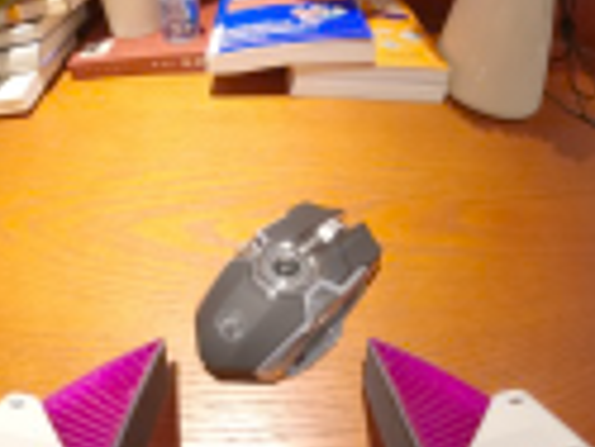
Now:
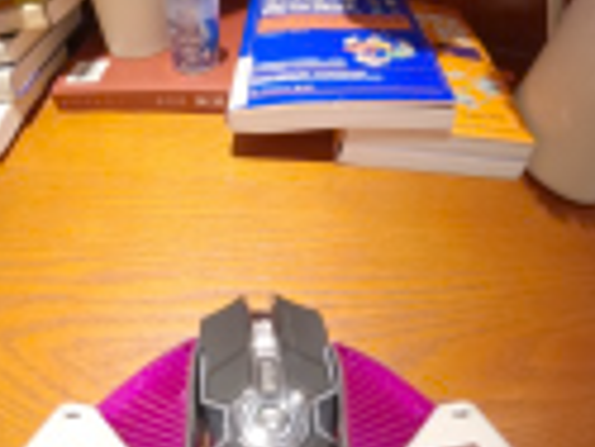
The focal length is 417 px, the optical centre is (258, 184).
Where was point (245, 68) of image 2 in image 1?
[217, 33]
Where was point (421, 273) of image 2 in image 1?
[357, 160]
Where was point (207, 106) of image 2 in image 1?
[190, 66]
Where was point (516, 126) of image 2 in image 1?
[434, 59]
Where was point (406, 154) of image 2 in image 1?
[344, 85]
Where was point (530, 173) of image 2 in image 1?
[452, 97]
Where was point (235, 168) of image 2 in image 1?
[213, 104]
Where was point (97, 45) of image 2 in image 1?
[103, 31]
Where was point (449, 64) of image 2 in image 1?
[379, 24]
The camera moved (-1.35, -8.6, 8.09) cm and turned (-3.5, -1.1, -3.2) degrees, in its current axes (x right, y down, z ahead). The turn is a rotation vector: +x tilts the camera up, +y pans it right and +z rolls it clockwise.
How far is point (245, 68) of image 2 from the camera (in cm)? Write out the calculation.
In image 1: (217, 33)
Lens distortion: too large to triangulate
Estimated depth ≈ 28.8 cm
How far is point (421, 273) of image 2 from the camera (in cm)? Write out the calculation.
In image 1: (357, 160)
Lens distortion: too large to triangulate
Estimated depth ≈ 23.2 cm
